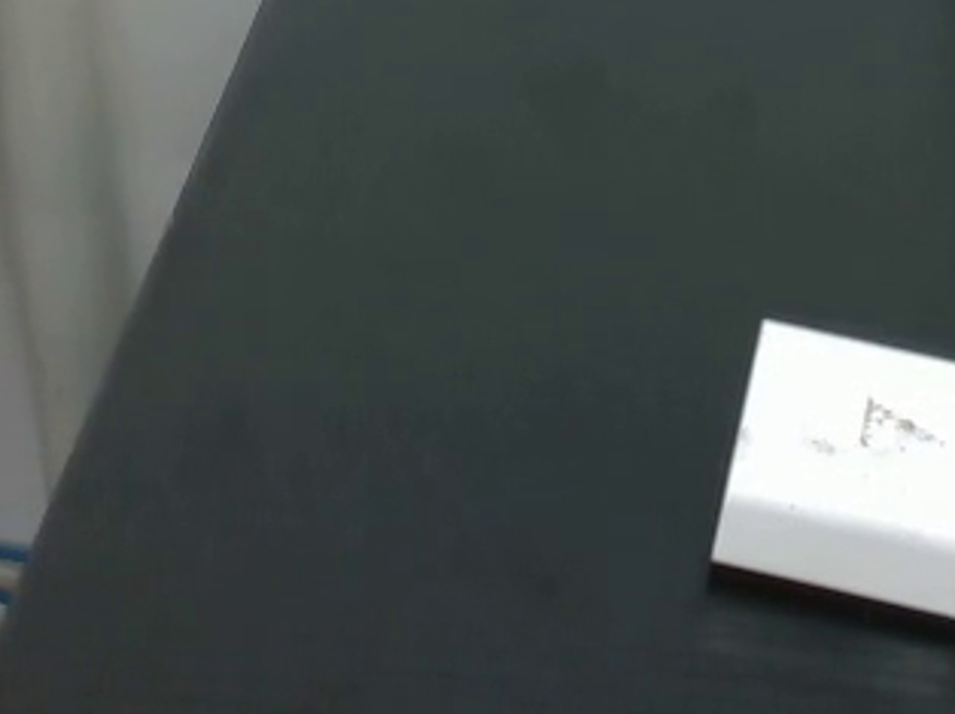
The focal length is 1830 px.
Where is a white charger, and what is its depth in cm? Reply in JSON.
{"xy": [865, 478], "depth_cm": 35.1}
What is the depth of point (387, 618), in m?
0.343
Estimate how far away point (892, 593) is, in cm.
35.8
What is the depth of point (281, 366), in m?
0.389
